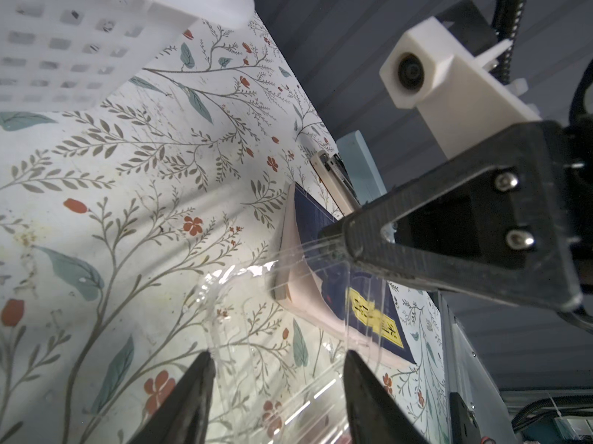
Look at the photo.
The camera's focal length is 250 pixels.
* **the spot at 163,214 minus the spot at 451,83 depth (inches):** 1
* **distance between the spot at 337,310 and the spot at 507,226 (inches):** 6
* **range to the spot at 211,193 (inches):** 7
